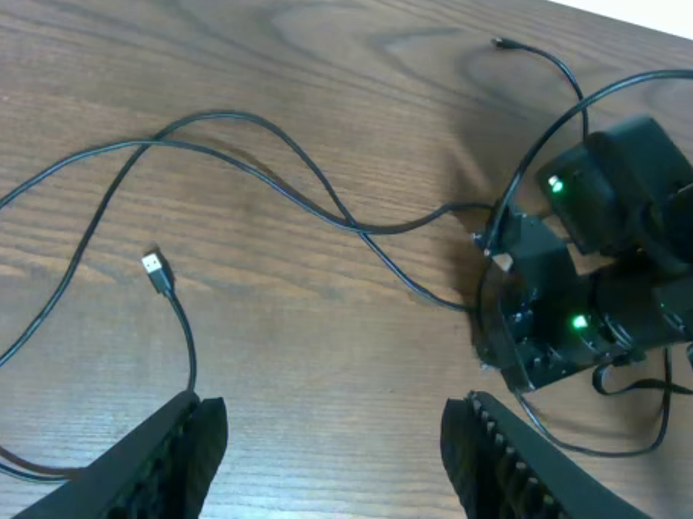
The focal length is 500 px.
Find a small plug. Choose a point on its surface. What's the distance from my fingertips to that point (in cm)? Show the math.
Where the fingertips would meet: pixel (330, 420), depth ≈ 9.5 cm
Small plug: pixel (154, 262), depth ≈ 38.0 cm
Forward = object depth - fingertip depth = 38.0 - 9.5 = 28.5 cm
Right of the fingertips ≈ -13.8 cm
Down from the fingertips ≈ -2.1 cm
Distance = √(forward² + right² + down²) = √(28.5² + (-13.8)² + (-2.1)²) = 31.7 cm
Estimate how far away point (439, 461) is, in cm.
42.2
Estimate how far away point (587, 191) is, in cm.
27.1
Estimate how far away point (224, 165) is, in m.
0.415
